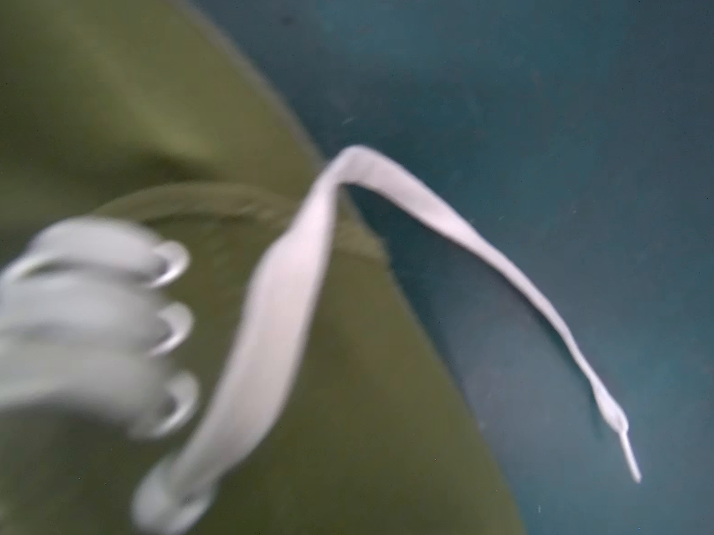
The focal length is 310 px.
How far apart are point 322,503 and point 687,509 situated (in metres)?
0.180

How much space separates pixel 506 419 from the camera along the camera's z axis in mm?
139

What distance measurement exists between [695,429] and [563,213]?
0.114 metres

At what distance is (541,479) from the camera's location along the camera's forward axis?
0.144 meters

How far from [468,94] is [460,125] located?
11mm

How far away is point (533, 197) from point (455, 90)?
5.0 cm

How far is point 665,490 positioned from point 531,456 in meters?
0.066

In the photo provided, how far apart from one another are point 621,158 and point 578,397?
95mm

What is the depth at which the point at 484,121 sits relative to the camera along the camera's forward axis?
0.119 m

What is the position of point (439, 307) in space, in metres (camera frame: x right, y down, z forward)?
(0.034, 0.015, 0.129)

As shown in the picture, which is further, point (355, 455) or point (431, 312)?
point (431, 312)

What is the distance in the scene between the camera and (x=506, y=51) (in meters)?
0.116

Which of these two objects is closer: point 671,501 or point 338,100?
point 338,100

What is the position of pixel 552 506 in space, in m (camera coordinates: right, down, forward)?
(0.090, 0.104, 0.146)

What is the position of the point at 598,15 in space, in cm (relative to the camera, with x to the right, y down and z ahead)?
(8.9, -8.8, 11.5)

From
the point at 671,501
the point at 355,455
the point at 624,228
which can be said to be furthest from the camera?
the point at 671,501

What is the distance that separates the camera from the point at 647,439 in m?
0.142

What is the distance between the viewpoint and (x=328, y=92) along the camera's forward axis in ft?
0.376

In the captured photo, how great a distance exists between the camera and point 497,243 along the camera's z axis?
0.415ft

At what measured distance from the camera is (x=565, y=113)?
0.120 meters

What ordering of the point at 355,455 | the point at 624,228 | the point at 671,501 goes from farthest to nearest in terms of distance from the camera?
the point at 671,501 → the point at 624,228 → the point at 355,455

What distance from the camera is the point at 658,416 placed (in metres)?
0.141

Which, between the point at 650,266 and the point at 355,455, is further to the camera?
the point at 650,266
